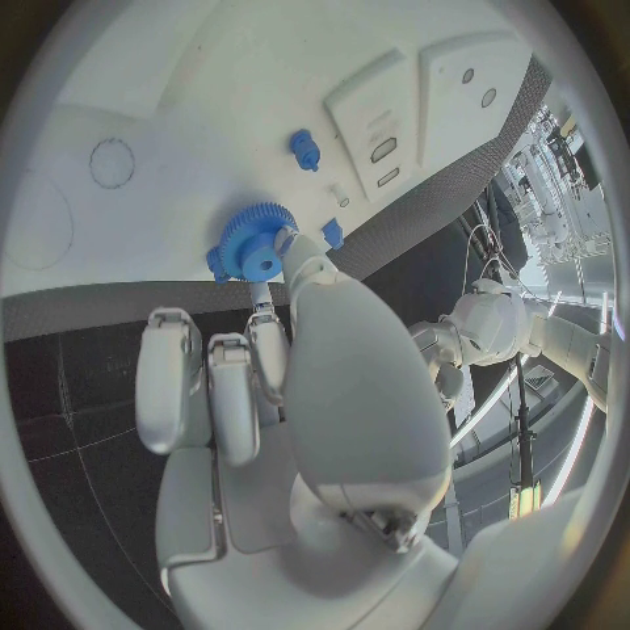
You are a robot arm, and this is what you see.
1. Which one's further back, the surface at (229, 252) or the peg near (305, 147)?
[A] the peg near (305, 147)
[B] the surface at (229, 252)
[B] the surface at (229, 252)
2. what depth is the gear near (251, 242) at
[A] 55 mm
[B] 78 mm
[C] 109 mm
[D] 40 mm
[C] 109 mm
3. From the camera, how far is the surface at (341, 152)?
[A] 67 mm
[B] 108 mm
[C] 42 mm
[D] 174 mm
[B] 108 mm
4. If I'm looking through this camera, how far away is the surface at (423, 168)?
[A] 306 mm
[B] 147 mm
[B] 147 mm
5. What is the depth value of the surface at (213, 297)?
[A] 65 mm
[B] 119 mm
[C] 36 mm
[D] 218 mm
[D] 218 mm
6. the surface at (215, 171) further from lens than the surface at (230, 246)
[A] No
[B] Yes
[A] No
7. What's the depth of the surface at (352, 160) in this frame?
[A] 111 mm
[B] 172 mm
[A] 111 mm
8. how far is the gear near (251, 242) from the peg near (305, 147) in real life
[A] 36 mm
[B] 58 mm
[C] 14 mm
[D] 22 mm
[B] 58 mm
